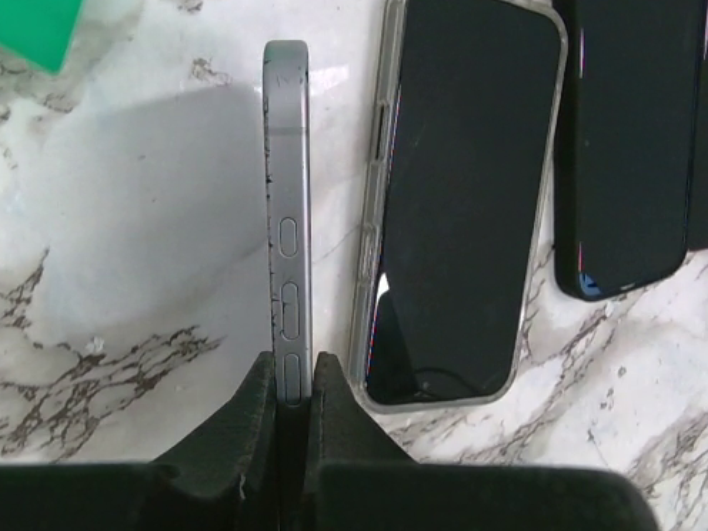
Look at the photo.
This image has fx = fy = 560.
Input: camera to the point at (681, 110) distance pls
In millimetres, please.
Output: 252 mm
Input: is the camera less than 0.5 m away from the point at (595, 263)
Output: Yes
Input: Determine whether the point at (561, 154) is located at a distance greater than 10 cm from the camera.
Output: Yes
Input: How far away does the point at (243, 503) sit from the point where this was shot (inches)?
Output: 2.1 in
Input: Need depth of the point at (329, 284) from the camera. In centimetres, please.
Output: 19.6 cm
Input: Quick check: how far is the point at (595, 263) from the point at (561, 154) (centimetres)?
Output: 4.9 cm
